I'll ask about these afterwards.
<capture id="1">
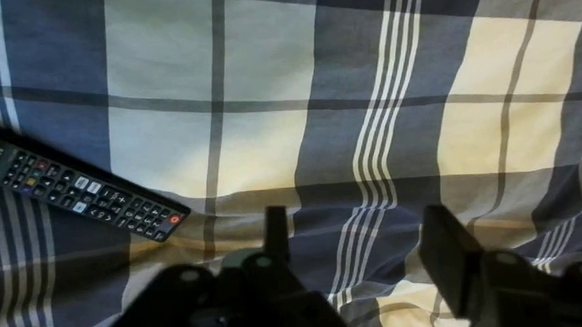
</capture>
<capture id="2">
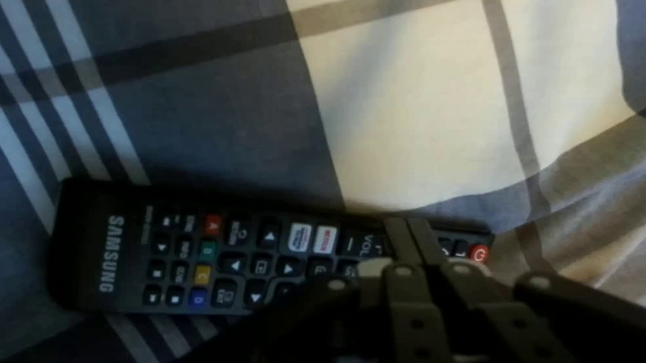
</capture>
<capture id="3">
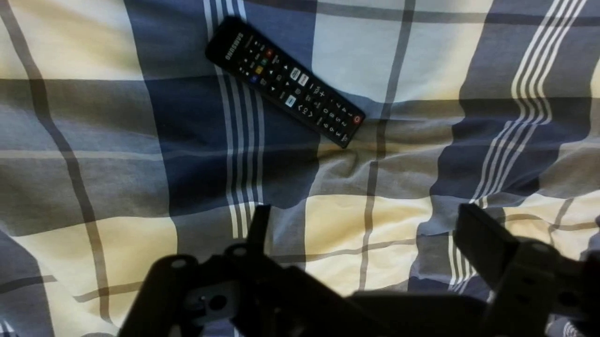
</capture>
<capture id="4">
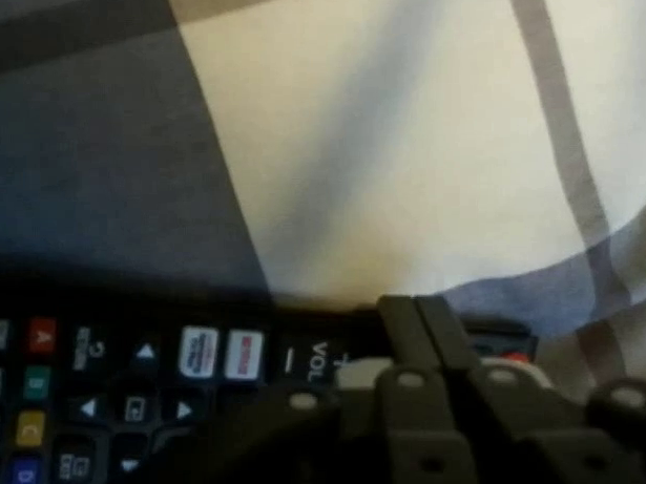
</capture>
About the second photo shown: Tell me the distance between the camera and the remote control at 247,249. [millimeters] 162
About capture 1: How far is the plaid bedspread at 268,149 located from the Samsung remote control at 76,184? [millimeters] 152
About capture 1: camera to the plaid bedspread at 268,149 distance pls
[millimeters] 405
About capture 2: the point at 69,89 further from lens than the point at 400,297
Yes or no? Yes.
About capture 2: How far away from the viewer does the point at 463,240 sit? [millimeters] 194
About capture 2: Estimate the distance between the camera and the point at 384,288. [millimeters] 120
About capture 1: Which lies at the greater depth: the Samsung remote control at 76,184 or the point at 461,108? point at 461,108
